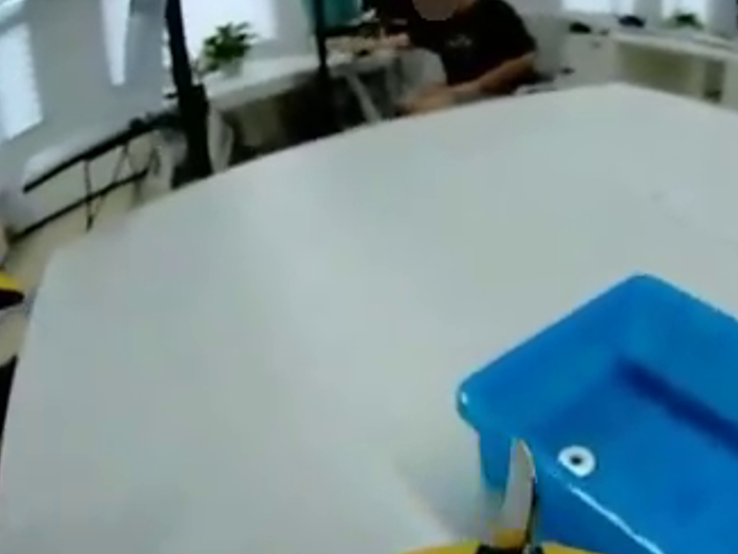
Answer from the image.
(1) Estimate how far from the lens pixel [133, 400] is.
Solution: 29.2 centimeters
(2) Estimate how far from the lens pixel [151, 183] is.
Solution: 219.1 centimeters
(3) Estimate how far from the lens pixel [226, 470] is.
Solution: 23.0 centimeters
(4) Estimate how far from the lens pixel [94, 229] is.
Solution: 62.6 centimeters
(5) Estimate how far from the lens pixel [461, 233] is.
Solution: 39.8 centimeters
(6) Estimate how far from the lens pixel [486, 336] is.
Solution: 28.1 centimeters
